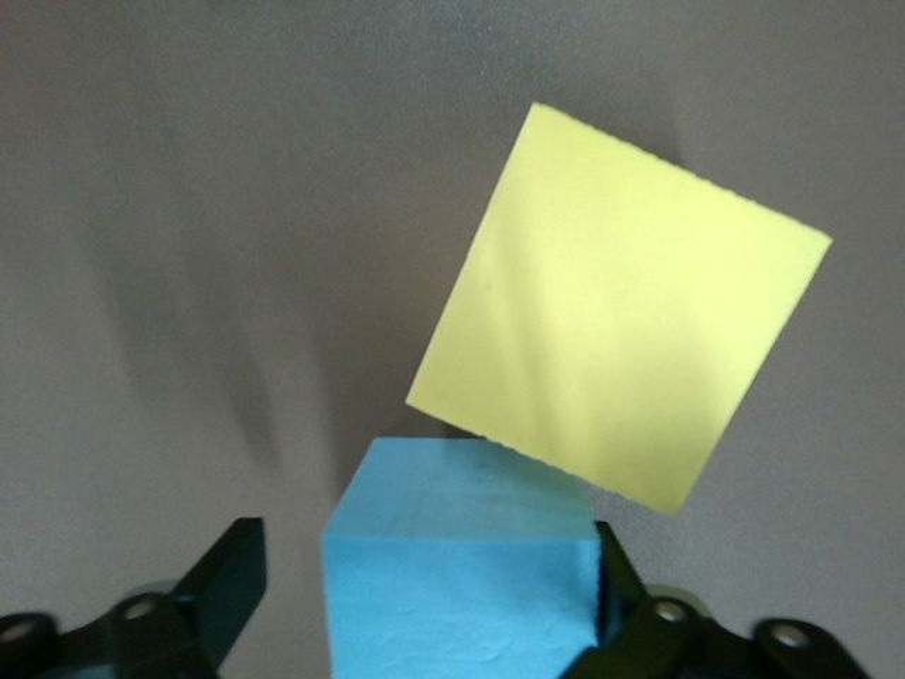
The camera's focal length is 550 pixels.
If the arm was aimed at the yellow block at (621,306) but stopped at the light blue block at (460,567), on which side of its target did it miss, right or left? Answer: left
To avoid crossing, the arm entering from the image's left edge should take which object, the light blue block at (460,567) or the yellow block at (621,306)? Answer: the light blue block
